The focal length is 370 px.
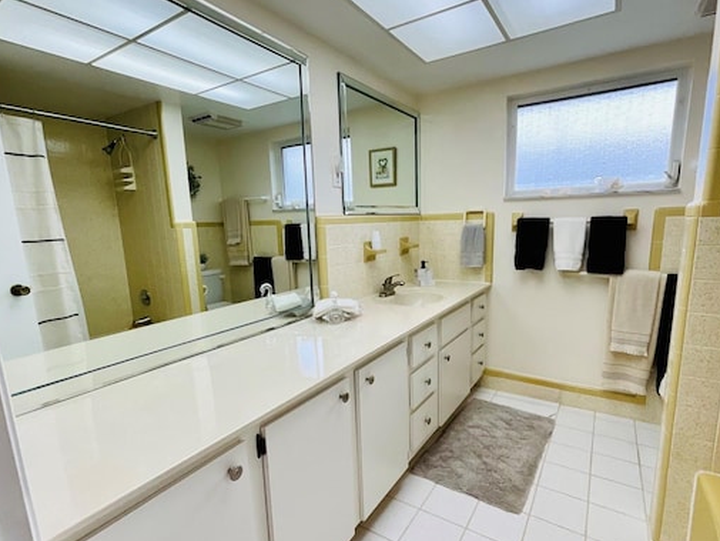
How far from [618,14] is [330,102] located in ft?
4.68

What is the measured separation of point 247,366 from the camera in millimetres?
1264

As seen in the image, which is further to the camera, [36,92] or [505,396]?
[505,396]

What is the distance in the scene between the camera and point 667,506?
130 cm

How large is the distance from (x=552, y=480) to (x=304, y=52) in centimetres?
243

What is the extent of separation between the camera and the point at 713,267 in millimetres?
1143

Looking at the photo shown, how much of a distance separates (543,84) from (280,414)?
2.47m

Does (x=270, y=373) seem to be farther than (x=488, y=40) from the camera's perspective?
No

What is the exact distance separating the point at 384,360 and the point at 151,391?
0.79 m

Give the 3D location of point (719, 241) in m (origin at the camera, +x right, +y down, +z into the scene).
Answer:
(1.15, -0.09, 1.12)

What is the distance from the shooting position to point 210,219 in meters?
1.58

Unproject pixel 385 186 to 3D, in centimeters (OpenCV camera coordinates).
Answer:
(19, -58, 258)

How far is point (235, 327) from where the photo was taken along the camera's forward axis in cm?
162

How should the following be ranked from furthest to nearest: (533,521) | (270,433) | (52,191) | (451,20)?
(451,20) > (533,521) > (52,191) > (270,433)

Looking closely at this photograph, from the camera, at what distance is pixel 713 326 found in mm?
1158

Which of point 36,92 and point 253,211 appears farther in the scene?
point 253,211

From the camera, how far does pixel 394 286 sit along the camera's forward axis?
96.3 inches

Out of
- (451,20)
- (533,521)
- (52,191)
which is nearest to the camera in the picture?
(52,191)

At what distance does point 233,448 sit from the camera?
878 millimetres

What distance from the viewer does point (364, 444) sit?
1.34 meters

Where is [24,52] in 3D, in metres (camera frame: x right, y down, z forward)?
(-0.94, -0.61, 1.10)

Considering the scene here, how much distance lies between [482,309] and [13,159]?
244 cm

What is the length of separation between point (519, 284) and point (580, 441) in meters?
1.04
